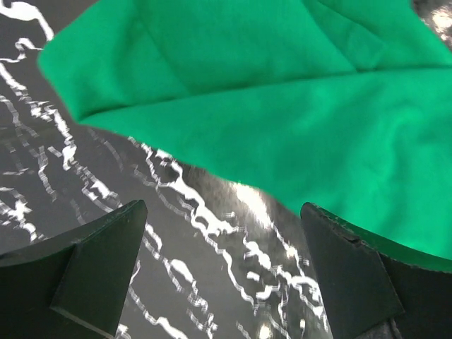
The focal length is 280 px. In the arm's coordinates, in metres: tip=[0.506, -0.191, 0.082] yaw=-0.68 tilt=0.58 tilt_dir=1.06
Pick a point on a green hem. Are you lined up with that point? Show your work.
Green hem: at (282, 105)
Going straight down, the gripper lands at: (230, 184)
Gap right in the picture ≈ 0.030 m
Gap up in the picture ≈ 0.053 m
Picture right, in the arm's axes = (cos(yaw), sin(yaw)) = (cos(-0.68), sin(-0.68)) = (0.778, -0.629)
Picture up, in the arm's axes = (-sin(yaw), cos(yaw)) = (0.629, 0.778)
Move = gap right × picture right + gap up × picture up = 0.030 × (0.778, -0.629) + 0.053 × (0.629, 0.778) = (0.057, 0.022) m
Target = tip + move = (0.506, -0.191) + (0.057, 0.022) = (0.563, -0.169) m
Length of the move = √(0.057² + 0.022²) = 0.061 m
Lined up (within 0.02 m)? 0.061 ≥ 0.02, so no
